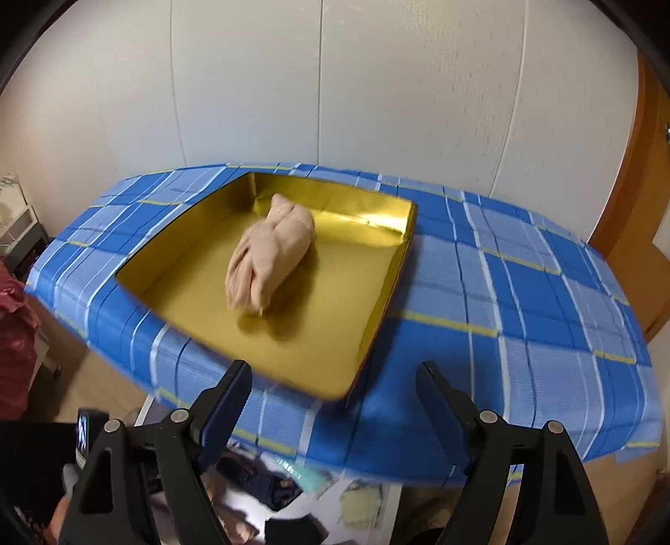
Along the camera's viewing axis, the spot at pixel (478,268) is 0.31 m out.
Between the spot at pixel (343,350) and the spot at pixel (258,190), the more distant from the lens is the spot at pixel (258,190).
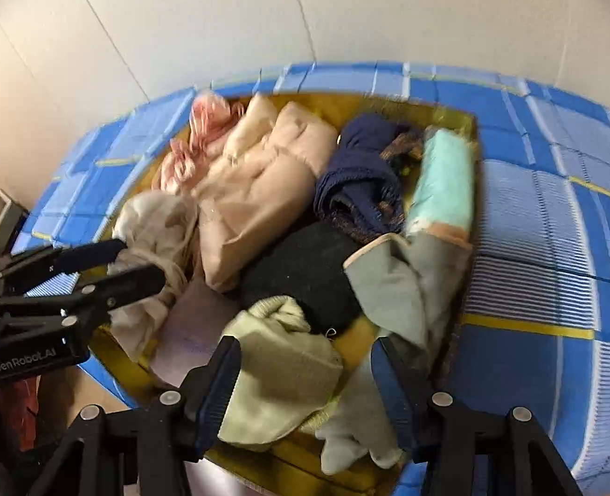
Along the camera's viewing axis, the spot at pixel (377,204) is 0.18 m out.
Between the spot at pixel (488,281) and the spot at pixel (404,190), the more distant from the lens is the spot at pixel (404,190).
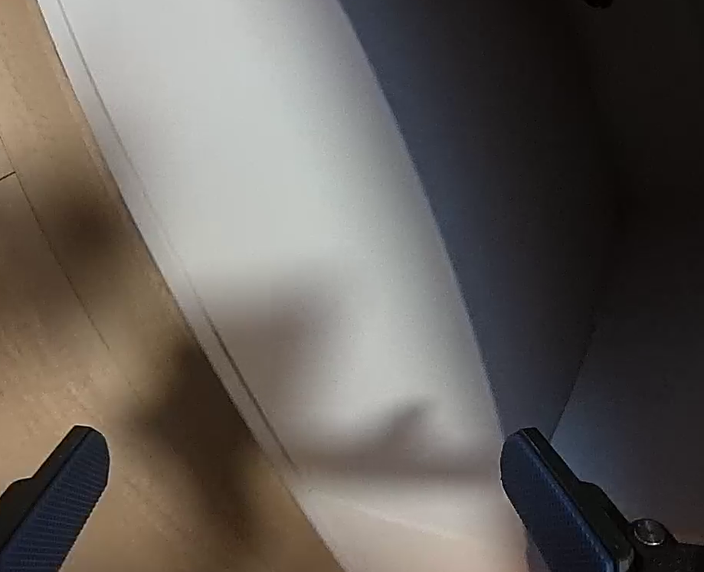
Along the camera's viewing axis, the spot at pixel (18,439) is 0.26 m out.
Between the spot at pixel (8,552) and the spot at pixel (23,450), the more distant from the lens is the spot at pixel (23,450).
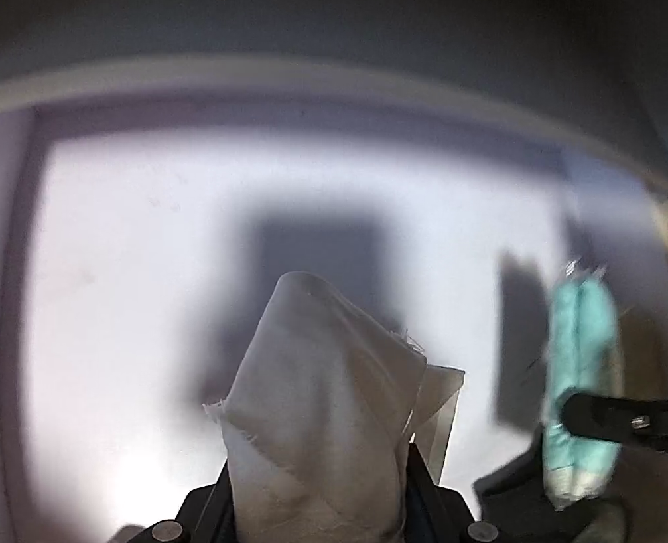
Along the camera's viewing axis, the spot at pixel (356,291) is 0.22 m out.
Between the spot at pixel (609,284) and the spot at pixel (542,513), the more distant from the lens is the spot at pixel (609,284).
